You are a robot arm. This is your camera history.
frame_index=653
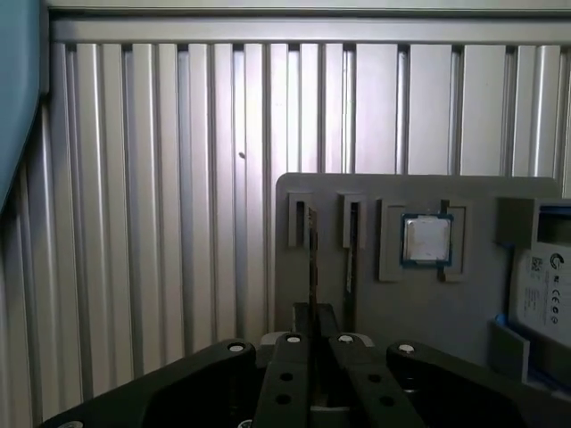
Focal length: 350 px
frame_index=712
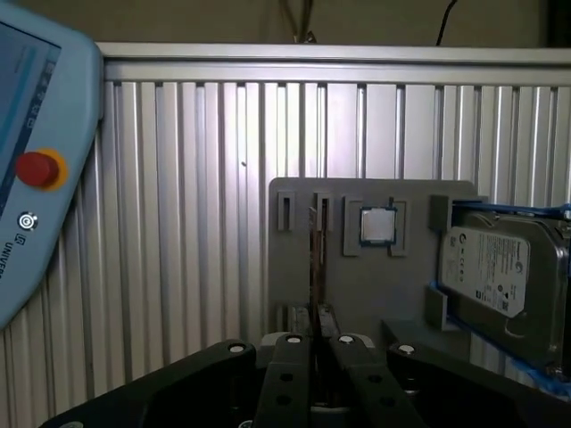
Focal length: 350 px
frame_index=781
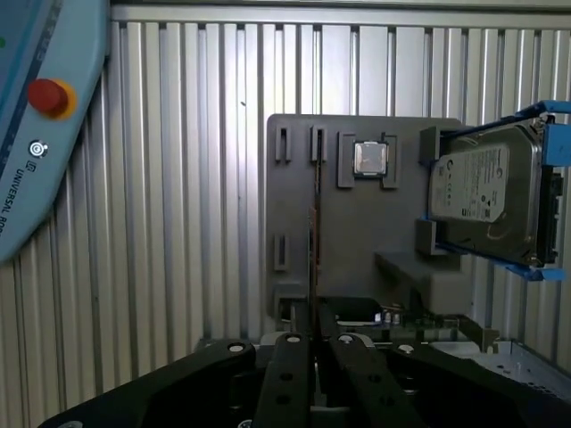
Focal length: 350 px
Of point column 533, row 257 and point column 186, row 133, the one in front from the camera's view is point column 533, row 257.
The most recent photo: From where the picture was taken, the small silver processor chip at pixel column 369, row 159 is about 35.6 cm away.
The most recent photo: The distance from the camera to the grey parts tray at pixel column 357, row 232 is 37.3 cm.
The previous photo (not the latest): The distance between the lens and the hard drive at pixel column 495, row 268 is 26.4 cm.
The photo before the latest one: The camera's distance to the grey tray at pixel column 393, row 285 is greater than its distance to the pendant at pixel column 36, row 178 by 6.3 cm.
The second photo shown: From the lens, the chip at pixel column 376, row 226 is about 33.8 cm away.
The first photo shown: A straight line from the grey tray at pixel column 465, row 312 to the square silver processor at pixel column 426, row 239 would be 6.7 cm long.
